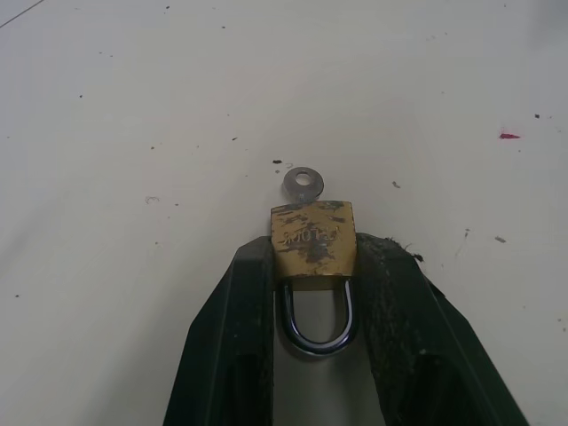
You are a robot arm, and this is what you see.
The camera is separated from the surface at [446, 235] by 4.2 inches.
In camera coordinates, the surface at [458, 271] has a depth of 3.9 inches.
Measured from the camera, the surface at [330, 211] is 3.9 inches away.
